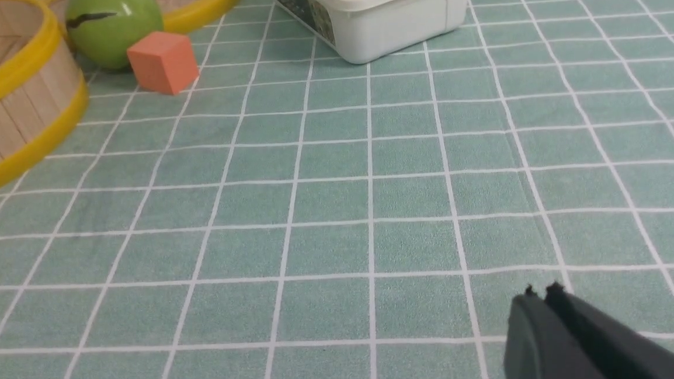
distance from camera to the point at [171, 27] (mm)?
511 mm
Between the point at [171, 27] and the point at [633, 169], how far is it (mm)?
411 mm
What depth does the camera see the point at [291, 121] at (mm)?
408 mm
